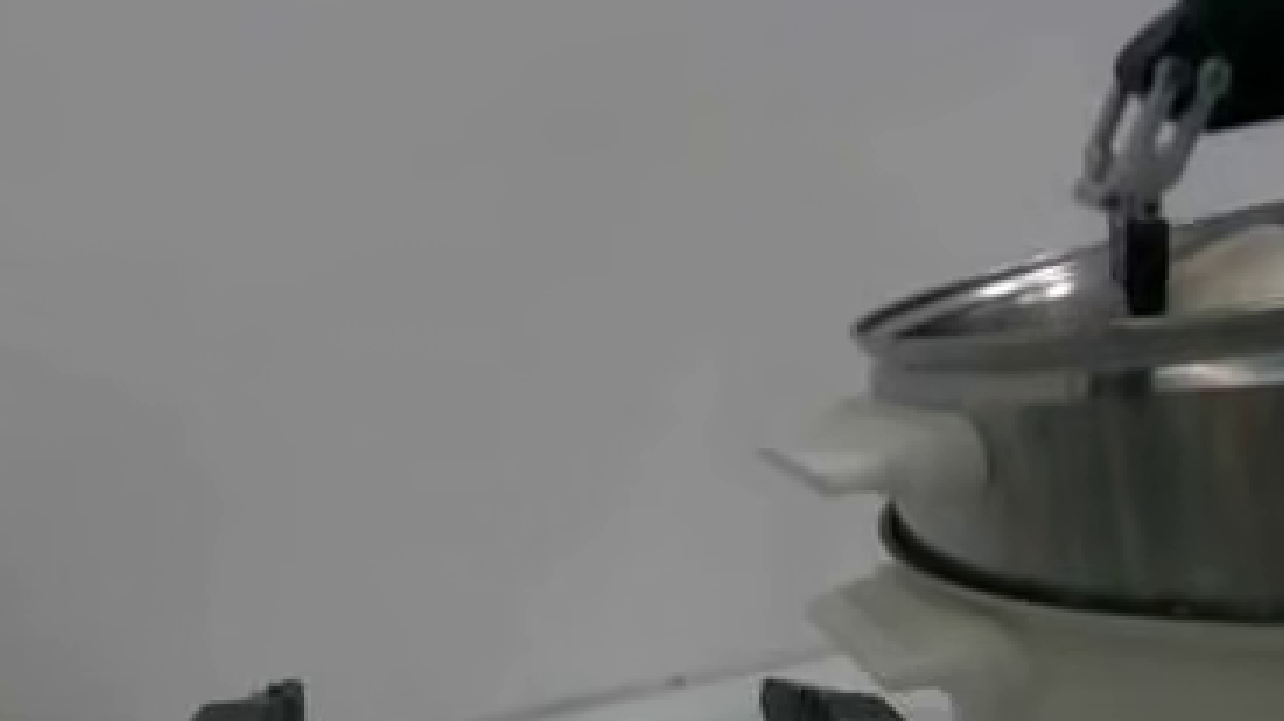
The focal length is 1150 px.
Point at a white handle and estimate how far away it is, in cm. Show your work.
Location: (879, 449)
Opposite edges: (764, 448), (981, 448)
Apparent span = 981 − 764 = 217 px
True span ≈ 6.5 cm
Distance = focal length × true span ÷ apparent span = 1150 × 6.5 ÷ 217 = 34.4 cm
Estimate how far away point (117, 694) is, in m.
0.715
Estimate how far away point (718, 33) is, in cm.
64.6
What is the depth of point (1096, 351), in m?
0.269
